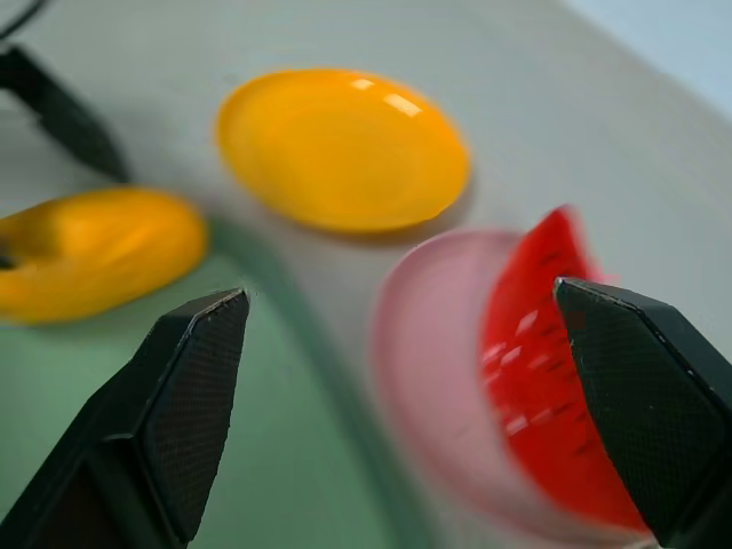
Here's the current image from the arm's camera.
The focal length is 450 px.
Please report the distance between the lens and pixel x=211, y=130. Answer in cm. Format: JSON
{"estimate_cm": 34.0}

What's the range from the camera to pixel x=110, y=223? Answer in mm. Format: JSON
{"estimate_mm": 204}

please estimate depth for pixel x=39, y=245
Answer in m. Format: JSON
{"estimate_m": 0.192}

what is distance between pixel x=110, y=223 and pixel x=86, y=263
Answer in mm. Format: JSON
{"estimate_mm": 21}

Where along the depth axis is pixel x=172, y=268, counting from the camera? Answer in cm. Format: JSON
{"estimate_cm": 22.4}

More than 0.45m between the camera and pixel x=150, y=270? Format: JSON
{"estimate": false}

